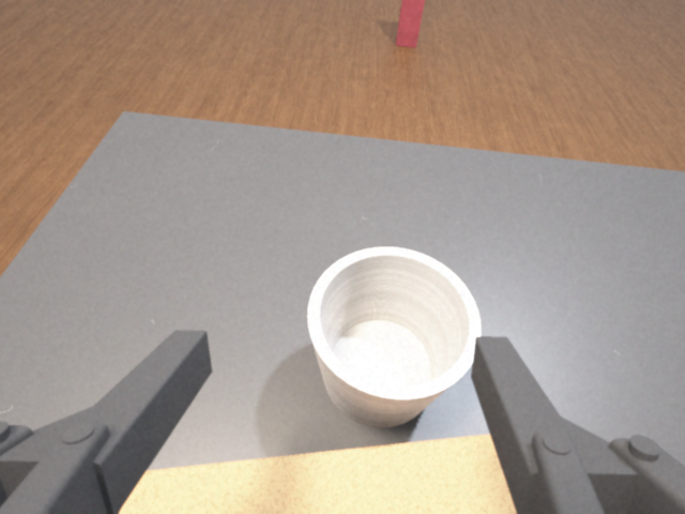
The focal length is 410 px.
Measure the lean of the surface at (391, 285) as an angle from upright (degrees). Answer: 7
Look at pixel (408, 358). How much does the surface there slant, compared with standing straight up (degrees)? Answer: 90
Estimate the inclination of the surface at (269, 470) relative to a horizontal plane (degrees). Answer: 0
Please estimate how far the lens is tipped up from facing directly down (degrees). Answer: 39
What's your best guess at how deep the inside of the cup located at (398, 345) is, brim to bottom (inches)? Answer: 2.1
